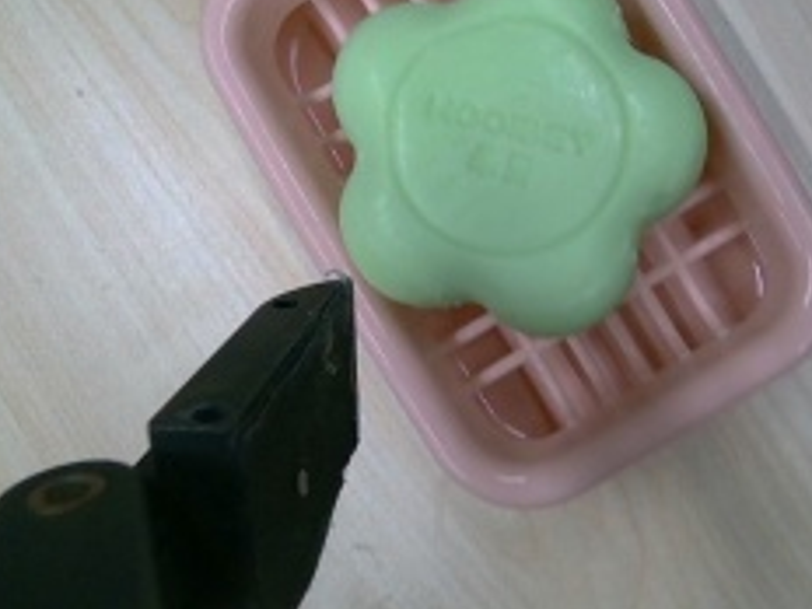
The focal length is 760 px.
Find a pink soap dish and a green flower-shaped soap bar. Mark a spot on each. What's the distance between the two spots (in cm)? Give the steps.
Pink soap dish: at (537, 414), depth: about 15.5 cm
Green flower-shaped soap bar: at (526, 131), depth: about 12.0 cm
Offset across the image: about 5.1 cm
Depth offset = 15.5 - 12.0 = 3.5 cm
Total distance = sqrt(offset across the image^2 + depth offset^2) = sqrt(5.1^2 + 3.5^2) = 6.2 cm
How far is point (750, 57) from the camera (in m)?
0.170
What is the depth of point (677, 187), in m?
0.126
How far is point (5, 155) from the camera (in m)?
0.179
